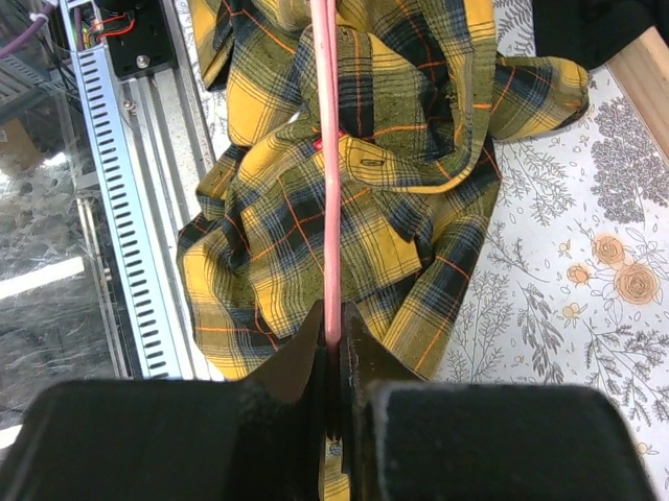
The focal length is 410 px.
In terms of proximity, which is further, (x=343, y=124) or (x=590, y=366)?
(x=590, y=366)

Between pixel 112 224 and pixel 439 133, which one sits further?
pixel 112 224

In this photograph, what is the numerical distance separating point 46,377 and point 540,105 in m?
0.556

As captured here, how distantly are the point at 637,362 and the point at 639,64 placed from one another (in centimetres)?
28.5

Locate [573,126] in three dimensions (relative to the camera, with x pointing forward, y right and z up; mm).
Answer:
(417, 242, 132)

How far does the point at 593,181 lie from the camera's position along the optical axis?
0.410 m

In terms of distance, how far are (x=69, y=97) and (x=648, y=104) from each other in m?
0.613

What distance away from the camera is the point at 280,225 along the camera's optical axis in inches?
12.96

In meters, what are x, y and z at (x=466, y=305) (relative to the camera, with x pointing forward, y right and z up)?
(0.404, 0.127, -0.049)

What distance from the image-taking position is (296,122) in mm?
297

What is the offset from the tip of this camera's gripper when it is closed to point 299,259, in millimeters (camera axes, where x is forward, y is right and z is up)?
(169, -29, 15)

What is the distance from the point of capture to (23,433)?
0.032 m

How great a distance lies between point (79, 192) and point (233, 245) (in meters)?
0.227

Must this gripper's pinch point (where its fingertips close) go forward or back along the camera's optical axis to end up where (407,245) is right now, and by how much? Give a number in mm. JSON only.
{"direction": "forward", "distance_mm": 164}

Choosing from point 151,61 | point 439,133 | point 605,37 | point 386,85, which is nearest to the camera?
point 386,85

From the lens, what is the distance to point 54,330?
42.9 cm

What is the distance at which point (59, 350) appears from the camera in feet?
1.397

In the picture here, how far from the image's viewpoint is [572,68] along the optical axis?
38.5 centimetres

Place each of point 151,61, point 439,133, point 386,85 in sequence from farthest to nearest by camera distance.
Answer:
1. point 151,61
2. point 439,133
3. point 386,85

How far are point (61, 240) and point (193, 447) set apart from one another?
0.504 meters

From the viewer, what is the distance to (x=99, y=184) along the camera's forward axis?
0.446 metres

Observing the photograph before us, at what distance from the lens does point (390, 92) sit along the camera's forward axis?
0.249 meters

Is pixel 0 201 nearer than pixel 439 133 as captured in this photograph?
No

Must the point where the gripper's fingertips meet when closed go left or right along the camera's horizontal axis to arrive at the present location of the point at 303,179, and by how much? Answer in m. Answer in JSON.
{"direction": "left", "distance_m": 0.026}

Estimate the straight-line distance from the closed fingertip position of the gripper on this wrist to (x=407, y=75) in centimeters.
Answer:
16.8

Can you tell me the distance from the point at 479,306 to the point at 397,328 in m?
0.126

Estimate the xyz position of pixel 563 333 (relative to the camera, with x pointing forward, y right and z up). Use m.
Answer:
(0.395, 0.219, -0.076)
